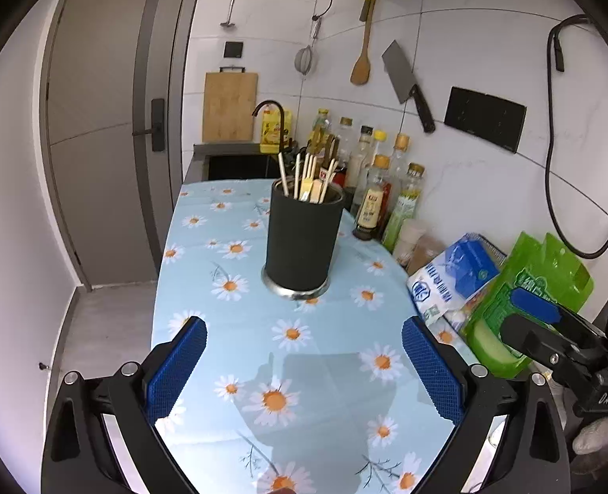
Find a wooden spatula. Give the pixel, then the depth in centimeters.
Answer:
(362, 55), 57.6 centimeters

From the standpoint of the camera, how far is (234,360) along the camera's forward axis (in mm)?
277

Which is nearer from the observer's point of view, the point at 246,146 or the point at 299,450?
the point at 299,450

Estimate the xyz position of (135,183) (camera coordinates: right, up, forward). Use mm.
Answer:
(-922, 350, 1073)

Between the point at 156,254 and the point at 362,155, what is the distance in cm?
135.5

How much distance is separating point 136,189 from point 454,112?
1.42m

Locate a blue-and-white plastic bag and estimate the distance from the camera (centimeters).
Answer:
(451, 276), 37.0 centimeters

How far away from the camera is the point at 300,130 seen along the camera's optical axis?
3.753 ft

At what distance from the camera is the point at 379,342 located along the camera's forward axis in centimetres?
33.0

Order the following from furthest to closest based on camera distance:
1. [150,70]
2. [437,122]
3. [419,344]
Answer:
[150,70] → [437,122] → [419,344]

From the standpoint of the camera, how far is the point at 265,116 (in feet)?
3.53

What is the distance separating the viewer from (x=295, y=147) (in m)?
1.18

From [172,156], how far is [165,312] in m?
1.06

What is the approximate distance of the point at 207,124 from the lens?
102.2 cm

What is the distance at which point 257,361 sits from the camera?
0.28 m

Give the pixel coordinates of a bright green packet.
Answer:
[520, 262]

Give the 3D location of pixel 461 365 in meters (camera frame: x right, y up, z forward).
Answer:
(0.057, -0.043, 0.068)

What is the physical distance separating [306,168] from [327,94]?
67.6cm

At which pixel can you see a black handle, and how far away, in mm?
(423, 109), 422 mm

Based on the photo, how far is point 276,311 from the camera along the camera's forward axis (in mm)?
359

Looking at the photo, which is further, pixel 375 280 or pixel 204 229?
pixel 204 229
